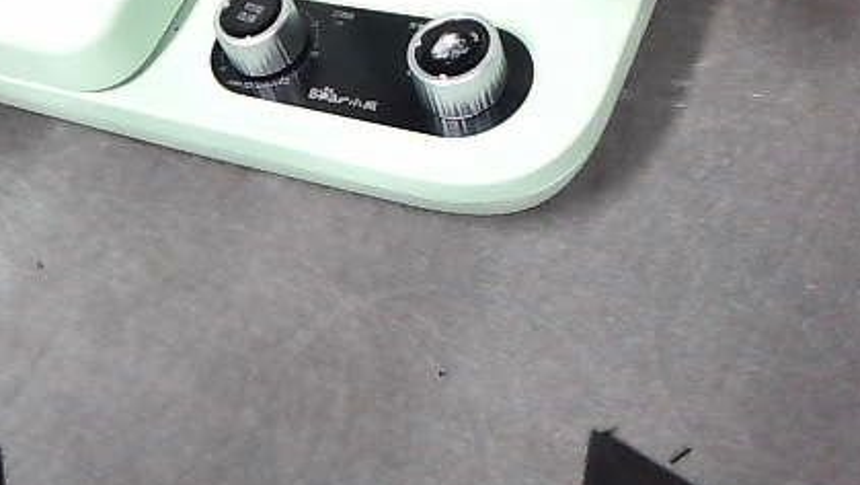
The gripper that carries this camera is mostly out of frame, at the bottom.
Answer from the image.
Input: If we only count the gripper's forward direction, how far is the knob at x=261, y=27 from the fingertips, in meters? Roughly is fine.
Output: Roughly 0.26 m.
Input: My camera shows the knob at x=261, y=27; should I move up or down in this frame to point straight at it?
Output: Up from the camera's view.
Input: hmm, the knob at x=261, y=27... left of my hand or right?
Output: From what I can see, left.
